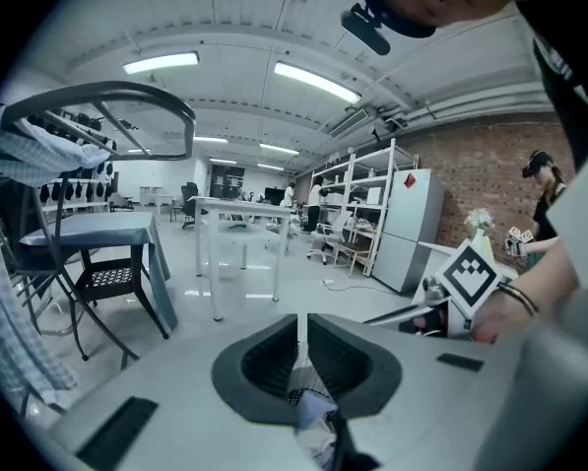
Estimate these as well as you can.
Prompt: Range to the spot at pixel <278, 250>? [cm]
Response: Around 113.5 centimeters.

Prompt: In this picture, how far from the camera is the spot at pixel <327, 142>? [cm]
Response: Around 395.6 centimeters.

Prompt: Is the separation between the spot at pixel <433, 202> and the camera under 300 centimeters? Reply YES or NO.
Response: YES.

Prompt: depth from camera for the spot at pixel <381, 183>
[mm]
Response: Around 2088 millimeters.

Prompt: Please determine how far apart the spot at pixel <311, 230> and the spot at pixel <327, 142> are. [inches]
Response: Around 108.4 inches.

